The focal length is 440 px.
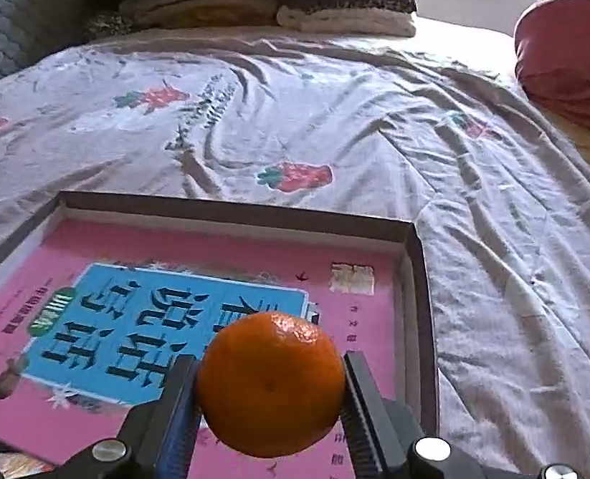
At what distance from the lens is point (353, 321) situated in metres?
0.270

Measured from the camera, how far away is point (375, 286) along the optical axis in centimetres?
29.6

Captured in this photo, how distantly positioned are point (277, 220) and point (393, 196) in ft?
0.418

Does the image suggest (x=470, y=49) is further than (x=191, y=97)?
Yes

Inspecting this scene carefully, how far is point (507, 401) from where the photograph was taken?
0.218m

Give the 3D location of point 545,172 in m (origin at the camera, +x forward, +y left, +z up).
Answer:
(0.453, -0.293, 0.080)

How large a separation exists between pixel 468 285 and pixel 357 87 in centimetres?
41.3

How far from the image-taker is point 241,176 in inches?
16.73

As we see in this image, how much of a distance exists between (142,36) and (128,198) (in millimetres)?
911

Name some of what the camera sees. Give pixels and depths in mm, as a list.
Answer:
- orange tangerine (269,383): 96 mm

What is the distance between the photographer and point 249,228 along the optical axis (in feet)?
1.103

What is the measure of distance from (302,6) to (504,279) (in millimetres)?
1016

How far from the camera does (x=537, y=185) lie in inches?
16.79

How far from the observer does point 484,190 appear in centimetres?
40.7

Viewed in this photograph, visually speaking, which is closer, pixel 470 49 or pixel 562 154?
pixel 562 154

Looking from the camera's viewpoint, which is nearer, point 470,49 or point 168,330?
point 168,330

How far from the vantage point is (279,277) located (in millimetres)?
304

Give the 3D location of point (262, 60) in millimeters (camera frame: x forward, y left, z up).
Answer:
(742, 55, 321)
